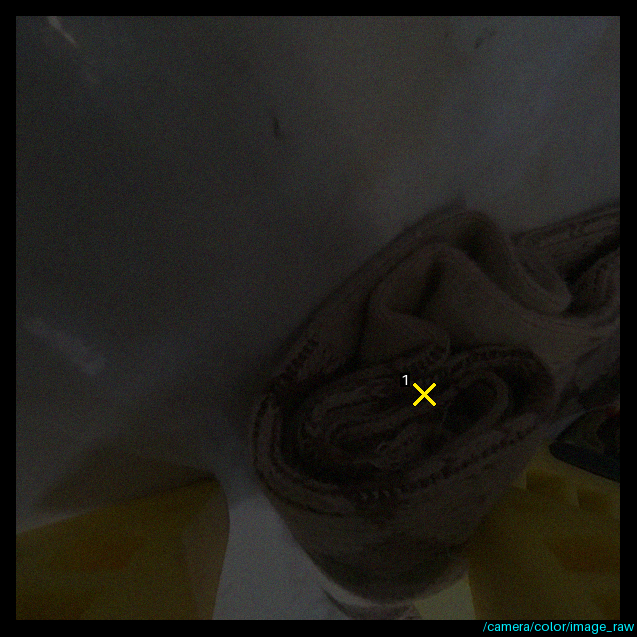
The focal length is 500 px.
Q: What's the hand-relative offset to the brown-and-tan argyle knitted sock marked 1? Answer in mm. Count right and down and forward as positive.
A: [+12, -29, -5]
